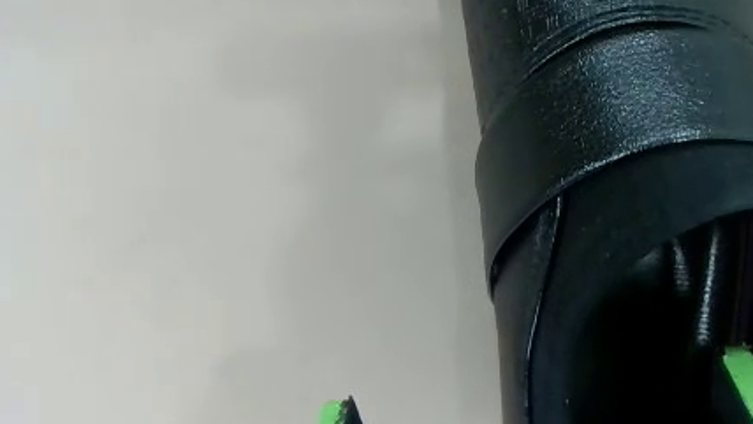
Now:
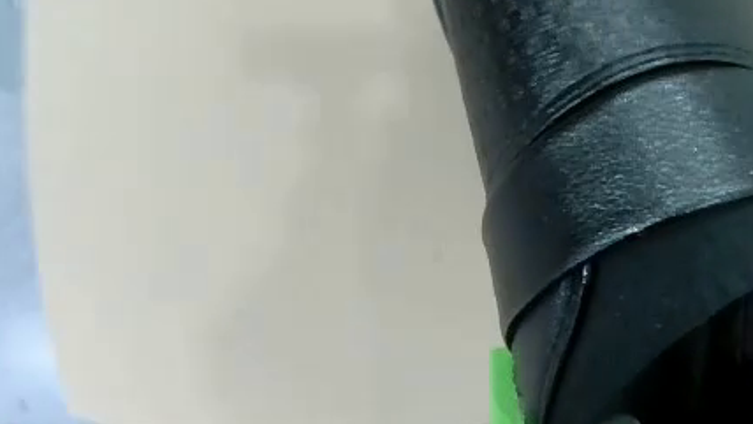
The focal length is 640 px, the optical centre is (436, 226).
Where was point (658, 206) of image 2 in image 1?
moved
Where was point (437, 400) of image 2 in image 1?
out of view
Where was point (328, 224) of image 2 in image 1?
[208, 410]
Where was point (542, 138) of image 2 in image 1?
on the gripper
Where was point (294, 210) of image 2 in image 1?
[165, 398]
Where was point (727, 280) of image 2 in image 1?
on the gripper
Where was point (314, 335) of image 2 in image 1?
out of view
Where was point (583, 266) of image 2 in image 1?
on the gripper
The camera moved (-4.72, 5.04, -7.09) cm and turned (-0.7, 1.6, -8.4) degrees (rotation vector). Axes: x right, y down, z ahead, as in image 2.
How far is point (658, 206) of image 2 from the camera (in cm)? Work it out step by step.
Same point in image 1: it moved, so can't triangulate
Depth ≈ 8.9 cm
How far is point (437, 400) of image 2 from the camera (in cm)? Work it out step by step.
Same point in image 1: out of view, so can't triangulate
Depth ≈ 30.9 cm
